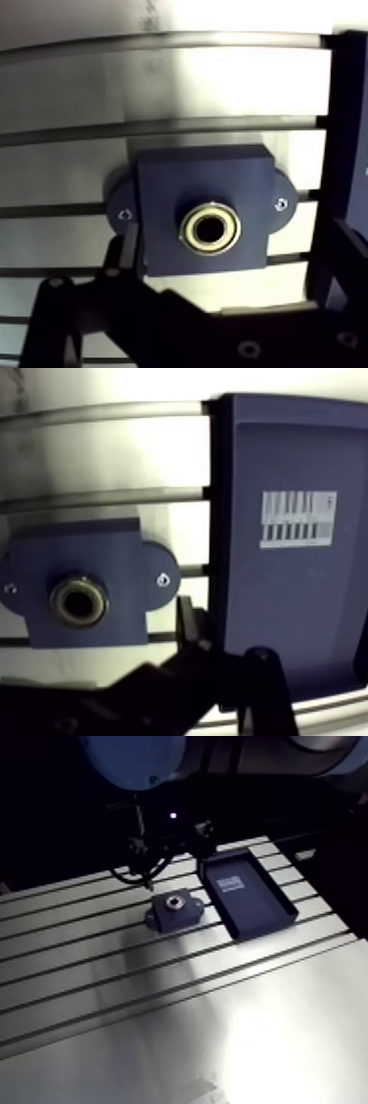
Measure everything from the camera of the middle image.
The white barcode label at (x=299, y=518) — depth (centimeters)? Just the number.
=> 22.5
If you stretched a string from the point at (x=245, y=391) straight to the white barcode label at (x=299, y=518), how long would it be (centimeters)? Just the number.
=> 8.3
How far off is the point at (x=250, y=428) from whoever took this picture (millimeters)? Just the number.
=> 200
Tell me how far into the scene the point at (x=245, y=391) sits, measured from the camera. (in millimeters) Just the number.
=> 196
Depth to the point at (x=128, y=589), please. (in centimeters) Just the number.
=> 21.0
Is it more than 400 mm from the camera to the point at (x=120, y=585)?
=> No
